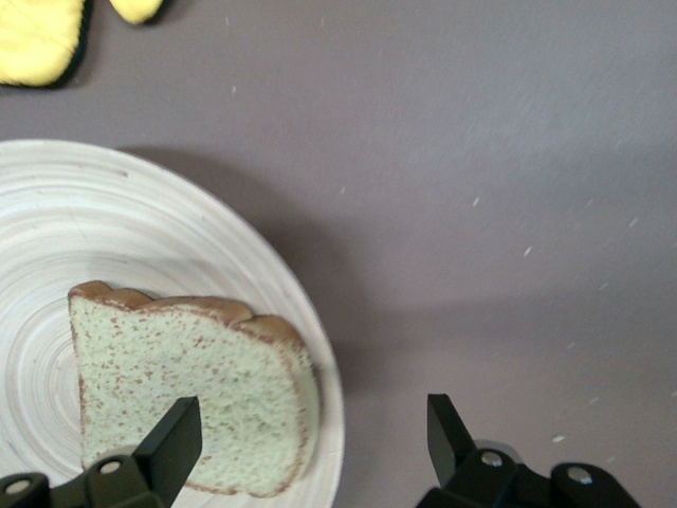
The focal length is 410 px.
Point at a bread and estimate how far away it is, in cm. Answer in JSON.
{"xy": [146, 351], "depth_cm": 22.6}
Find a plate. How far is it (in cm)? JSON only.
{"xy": [90, 212], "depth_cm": 22.1}
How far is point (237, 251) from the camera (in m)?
0.22
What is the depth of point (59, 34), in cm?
22.6
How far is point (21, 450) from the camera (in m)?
0.27
